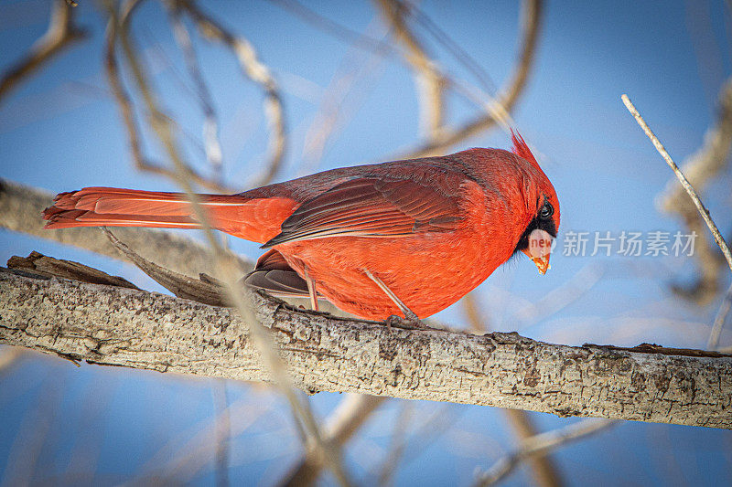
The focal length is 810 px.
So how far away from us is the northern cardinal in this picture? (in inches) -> 12 inches
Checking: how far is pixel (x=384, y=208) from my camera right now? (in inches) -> 12 inches
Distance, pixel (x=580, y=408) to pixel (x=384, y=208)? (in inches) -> 4 inches
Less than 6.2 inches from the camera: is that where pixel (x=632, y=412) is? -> no
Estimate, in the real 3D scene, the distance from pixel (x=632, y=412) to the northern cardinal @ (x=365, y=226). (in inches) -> 5 inches
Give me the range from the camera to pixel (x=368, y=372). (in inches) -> 11 inches
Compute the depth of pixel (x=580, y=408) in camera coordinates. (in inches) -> 11 inches
